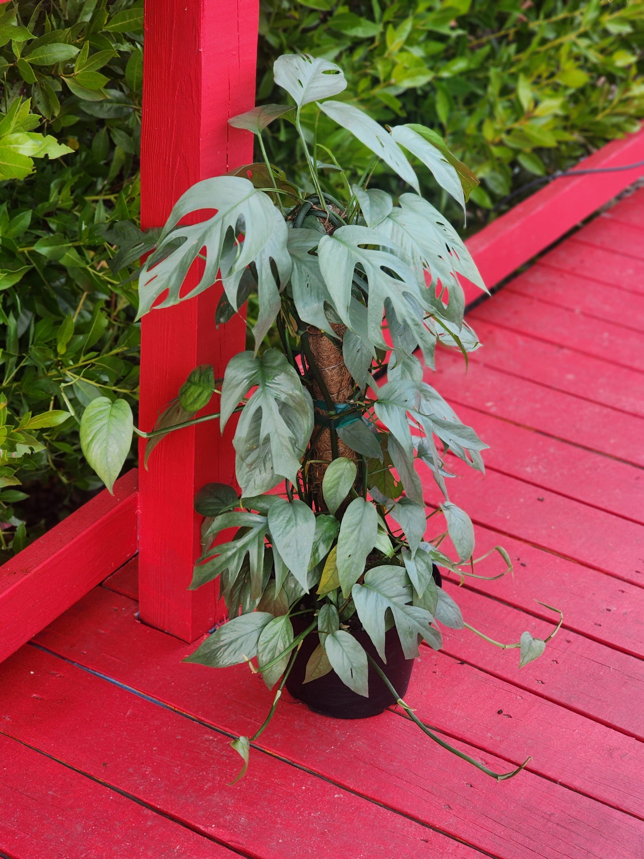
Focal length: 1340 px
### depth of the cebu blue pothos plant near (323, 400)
I'd say 175.0 cm.

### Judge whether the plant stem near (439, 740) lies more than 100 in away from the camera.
no

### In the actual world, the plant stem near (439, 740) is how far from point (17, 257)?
Straight line: 89.9 cm.

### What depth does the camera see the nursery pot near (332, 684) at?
About 184.2 cm from the camera.

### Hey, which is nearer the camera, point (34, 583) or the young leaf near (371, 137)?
Going with the young leaf near (371, 137).

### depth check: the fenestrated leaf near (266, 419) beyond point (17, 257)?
no

